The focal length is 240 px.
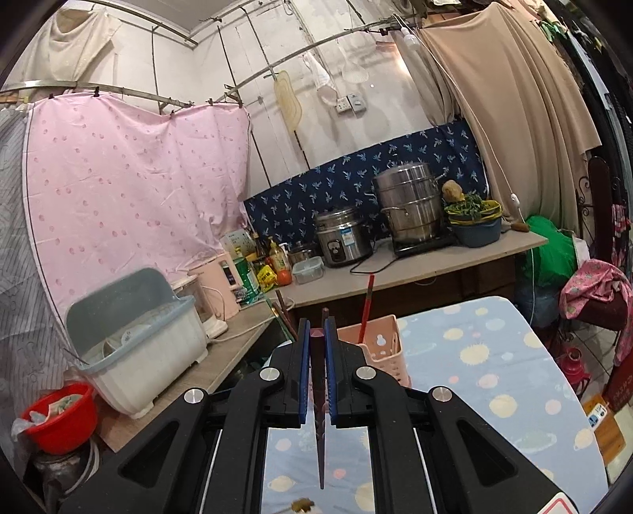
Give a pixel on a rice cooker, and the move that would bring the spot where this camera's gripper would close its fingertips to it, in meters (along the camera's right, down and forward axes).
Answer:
(342,237), offset (0.111, -0.165, 0.985)

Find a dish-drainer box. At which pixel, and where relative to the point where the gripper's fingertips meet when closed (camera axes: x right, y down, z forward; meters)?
(139, 340), offset (-0.410, 0.134, 0.302)

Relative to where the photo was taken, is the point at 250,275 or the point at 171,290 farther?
the point at 250,275

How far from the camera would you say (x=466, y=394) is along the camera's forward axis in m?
0.308

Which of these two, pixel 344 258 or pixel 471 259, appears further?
pixel 344 258

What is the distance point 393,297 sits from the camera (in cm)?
91.8

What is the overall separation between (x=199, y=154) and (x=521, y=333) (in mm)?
1528

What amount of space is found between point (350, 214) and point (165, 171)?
918 mm

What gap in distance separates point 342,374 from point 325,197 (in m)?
1.354

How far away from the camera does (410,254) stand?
0.987 metres

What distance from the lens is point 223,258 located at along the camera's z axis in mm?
923

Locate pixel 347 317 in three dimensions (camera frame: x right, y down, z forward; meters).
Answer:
(0.125, 0.218, 1.024)

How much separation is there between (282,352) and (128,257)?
898mm

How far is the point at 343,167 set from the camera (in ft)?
4.181

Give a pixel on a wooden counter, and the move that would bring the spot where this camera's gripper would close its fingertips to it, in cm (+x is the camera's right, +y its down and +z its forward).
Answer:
(415,261), offset (38.2, -5.3, 78.1)

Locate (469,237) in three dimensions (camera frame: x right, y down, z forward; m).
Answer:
(0.575, -0.107, 0.803)

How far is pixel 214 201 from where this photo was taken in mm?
1240

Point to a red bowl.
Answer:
[59,417]

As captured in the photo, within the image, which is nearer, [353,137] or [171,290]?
[171,290]

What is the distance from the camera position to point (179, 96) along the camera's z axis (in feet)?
3.705

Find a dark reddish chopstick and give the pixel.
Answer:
(321, 427)

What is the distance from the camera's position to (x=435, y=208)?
0.925 metres
